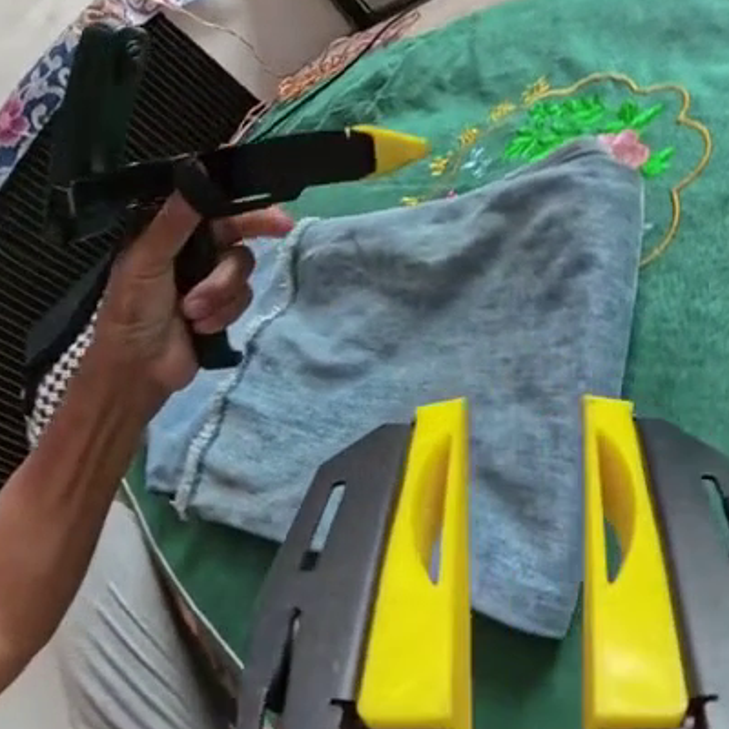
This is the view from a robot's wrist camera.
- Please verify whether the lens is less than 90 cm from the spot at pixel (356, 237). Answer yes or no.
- yes
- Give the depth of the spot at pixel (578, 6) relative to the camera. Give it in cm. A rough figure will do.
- The camera is 47 cm from the spot at pixel (578, 6).
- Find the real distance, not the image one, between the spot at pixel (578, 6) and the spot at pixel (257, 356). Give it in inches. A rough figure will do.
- Best guess: 20 in.
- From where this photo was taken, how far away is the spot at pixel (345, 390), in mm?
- Around 402 mm.
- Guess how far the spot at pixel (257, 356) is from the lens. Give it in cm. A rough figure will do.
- 51 cm from the camera.
